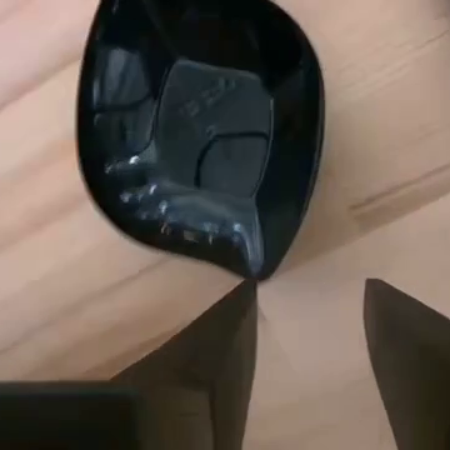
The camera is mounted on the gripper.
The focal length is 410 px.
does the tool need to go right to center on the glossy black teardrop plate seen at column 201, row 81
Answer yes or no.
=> no
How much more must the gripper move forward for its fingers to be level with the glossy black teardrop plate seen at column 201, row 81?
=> 5.8 cm forward.
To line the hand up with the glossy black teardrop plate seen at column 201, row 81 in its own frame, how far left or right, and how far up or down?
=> 3.7 cm left, then 5.4 cm up.
